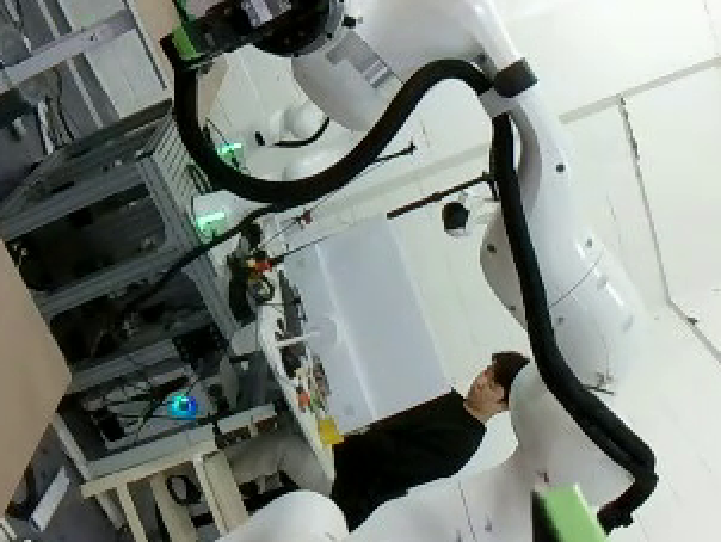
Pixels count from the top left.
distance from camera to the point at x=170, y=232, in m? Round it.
2.35

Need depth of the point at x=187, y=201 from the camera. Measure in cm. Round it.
242

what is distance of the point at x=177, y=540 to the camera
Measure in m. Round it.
2.94

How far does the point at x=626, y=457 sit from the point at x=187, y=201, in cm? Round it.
188

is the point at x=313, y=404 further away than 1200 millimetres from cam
Yes.

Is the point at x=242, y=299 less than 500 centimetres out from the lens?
Yes.

